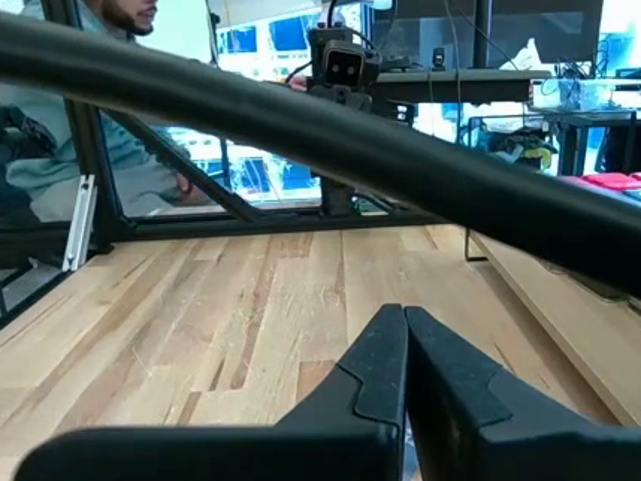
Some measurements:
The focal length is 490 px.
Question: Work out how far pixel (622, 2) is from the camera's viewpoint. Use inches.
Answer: 114.9

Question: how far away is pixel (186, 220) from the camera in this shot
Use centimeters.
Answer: 79.9

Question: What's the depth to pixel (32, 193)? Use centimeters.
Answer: 81.0

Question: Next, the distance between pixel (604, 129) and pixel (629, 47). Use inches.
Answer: 33.2

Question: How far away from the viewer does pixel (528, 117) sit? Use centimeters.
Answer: 267.5

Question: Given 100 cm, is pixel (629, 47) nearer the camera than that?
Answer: no

